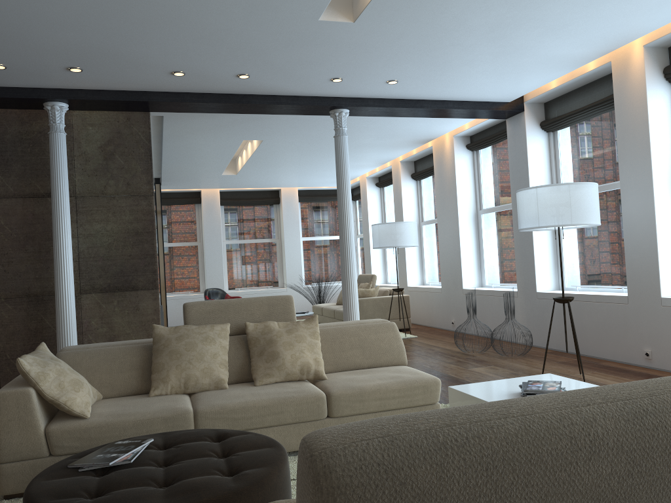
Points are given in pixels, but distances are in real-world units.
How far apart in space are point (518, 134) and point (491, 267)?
2161mm

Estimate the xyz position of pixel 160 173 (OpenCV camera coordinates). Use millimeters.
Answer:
(-3271, -1467, 10886)

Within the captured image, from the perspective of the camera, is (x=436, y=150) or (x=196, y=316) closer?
(x=196, y=316)

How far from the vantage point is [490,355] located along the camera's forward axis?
264 inches

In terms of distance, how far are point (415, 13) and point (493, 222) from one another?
4676 millimetres

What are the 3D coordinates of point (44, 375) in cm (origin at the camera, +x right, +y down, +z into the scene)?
(-158, 68, 316)

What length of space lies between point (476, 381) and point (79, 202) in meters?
4.34

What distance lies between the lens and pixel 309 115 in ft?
23.4

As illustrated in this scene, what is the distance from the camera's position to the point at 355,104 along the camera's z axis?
21.2 ft

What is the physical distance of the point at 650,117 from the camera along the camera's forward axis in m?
5.36

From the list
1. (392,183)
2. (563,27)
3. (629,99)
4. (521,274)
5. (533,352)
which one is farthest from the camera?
(392,183)

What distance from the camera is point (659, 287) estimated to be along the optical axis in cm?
532

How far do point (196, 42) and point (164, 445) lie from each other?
10.7 ft

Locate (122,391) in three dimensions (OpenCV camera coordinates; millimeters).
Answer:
(-1348, 888, 3673)

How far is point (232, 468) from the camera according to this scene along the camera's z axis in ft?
7.65

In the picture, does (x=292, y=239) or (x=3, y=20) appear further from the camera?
(x=292, y=239)

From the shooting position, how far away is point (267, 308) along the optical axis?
417 centimetres

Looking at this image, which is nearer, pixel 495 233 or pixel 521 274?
pixel 521 274

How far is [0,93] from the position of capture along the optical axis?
5446 mm

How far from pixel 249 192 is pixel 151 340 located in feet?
32.3

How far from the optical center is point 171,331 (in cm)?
384

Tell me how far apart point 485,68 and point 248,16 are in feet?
8.50

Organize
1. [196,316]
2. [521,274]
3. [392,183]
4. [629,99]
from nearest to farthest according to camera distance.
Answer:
[196,316] → [629,99] → [521,274] → [392,183]
